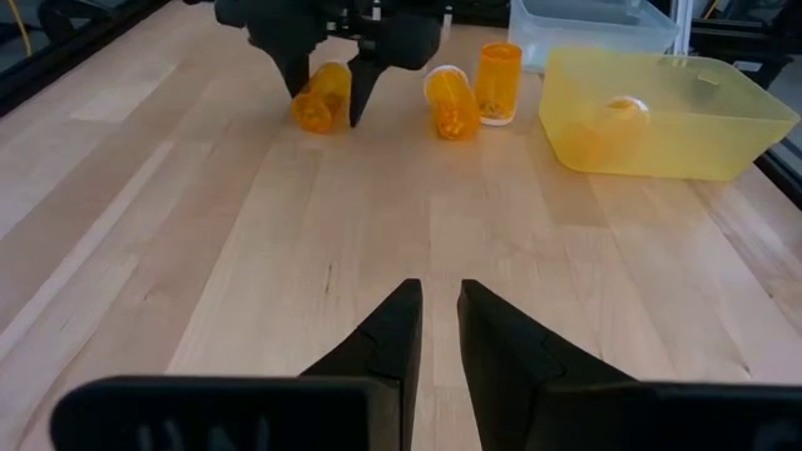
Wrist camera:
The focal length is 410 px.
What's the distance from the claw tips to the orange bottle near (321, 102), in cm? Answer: 30.1 cm.
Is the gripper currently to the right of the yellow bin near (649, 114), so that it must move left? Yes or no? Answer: No.
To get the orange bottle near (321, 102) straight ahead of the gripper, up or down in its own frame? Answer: Up.
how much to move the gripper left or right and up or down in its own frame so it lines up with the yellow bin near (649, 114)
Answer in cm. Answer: 18.4 cm right / 3.2 cm up.
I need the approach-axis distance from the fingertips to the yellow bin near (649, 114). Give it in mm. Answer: 236 mm.
